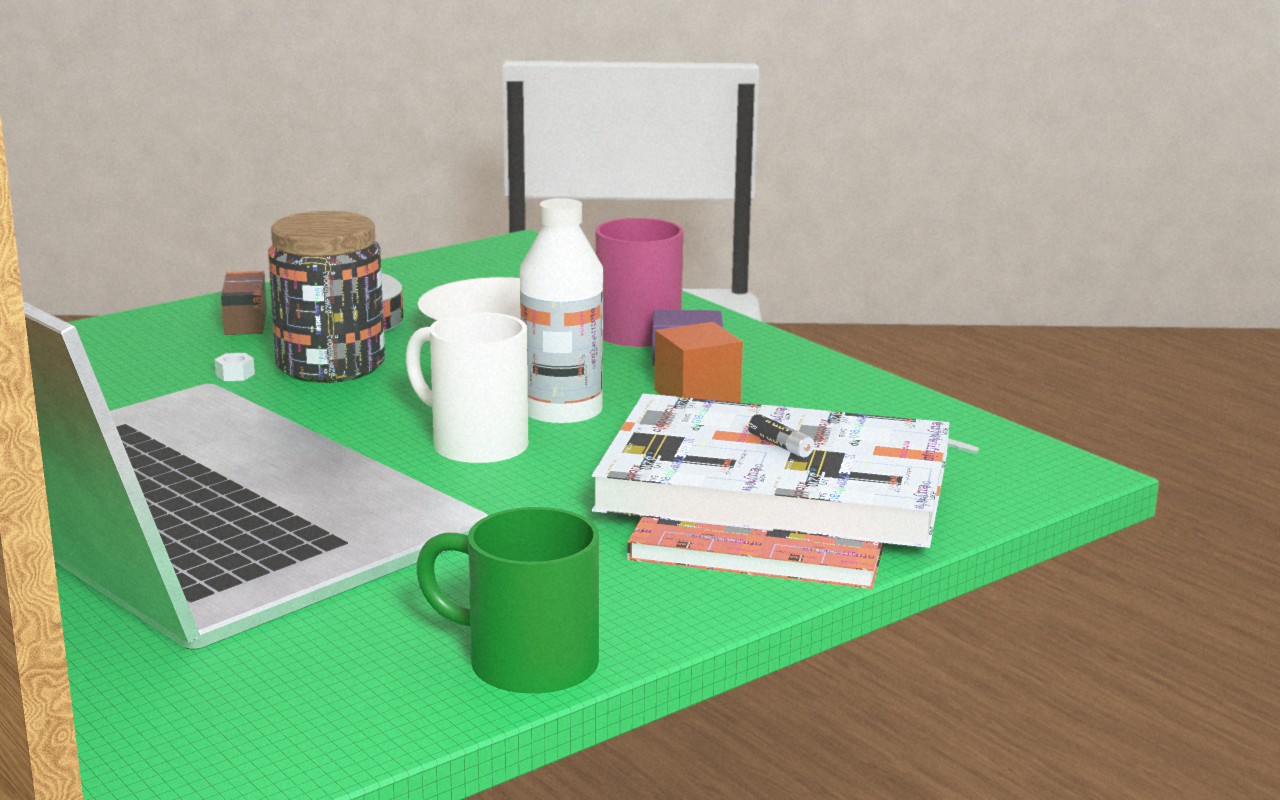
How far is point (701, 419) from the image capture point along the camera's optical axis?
124.2 cm

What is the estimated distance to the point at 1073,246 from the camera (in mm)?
4302

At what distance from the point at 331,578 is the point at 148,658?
11.8cm

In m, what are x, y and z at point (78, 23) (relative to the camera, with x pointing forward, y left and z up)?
(4.117, 1.270, 0.852)

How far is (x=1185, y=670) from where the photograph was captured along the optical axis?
2853 millimetres

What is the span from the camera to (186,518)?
1.147 meters

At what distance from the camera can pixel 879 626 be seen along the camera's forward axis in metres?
1.108

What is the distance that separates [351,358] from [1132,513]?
58.9 cm

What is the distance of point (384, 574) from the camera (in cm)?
110.2

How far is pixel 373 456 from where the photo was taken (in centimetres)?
127.4

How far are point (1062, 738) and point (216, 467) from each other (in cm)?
176.1

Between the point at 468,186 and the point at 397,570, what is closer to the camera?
the point at 397,570

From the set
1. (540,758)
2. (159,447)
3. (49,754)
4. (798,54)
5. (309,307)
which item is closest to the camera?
(49,754)

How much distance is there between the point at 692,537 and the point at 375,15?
125.58 inches

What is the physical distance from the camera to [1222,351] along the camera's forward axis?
4219 mm

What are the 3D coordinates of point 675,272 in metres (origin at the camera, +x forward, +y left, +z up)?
(1.481, -0.029, 0.104)

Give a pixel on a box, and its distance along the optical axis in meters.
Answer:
[244,302], 1.495 meters

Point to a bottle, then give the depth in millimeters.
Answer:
(562, 317), 1305 millimeters

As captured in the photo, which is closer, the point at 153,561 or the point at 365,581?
the point at 153,561
